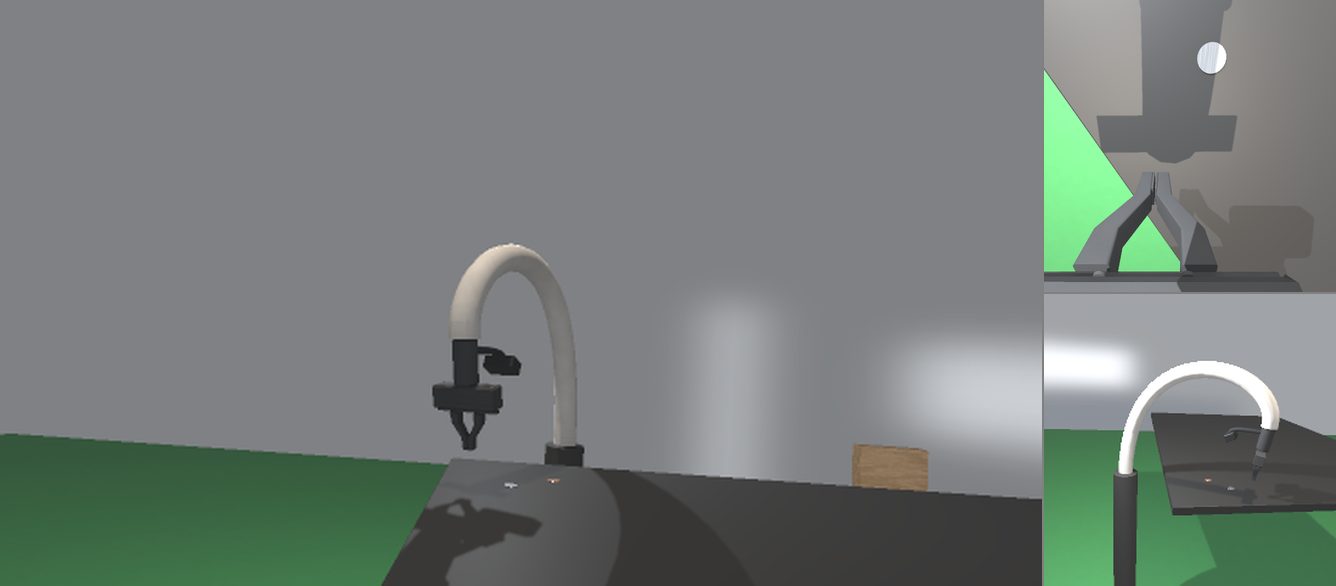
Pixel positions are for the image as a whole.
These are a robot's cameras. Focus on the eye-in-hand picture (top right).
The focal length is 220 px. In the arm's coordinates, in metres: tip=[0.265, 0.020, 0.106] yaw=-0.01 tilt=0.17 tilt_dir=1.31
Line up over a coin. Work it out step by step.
Coin: pixel (1211, 57)
Going straight down, the gripper lands at: (1157, 142)
Error right in the picture ≈ 0.044 m
Error up in the picture ≈ 0.074 m
Picture right, in the arm's axes = (cos(yaw), sin(yaw)) = (cos(-0.01), sin(-0.01)) = (1.000, -0.010)
Picture up, in the arm's axes = (-sin(yaw), cos(yaw)) = (0.010, 1.000)
Move = error right × picture right + error up × picture up = 0.044 × (1.000, -0.010) + 0.074 × (0.010, 1.000) = (0.045, 0.074) m
New position = tip + move = (0.265, 0.020) + (0.045, 0.074) = (0.310, 0.094) m
Length of the move = √(0.045² + 0.074²) = 0.087 m
Lined up before moving (within 0.02 m)? 0.087 ≥ 0.02, so no
